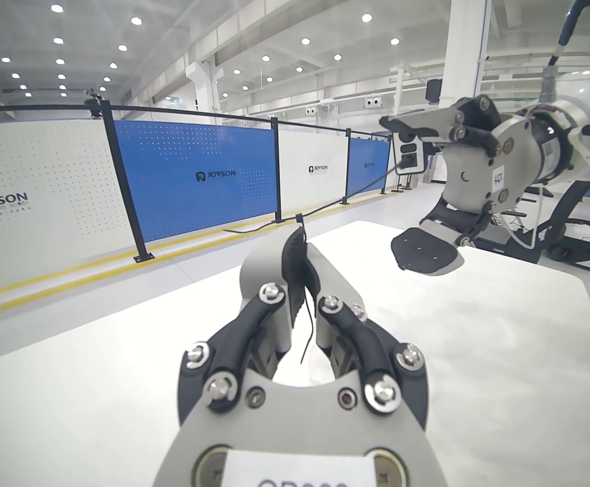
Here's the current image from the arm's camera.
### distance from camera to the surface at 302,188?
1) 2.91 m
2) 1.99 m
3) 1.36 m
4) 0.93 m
1

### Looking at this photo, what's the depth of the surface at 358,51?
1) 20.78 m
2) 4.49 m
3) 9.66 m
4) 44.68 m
2

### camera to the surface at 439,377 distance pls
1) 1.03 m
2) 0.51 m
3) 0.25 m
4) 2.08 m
3

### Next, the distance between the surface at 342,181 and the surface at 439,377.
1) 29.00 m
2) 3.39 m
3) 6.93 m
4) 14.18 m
2

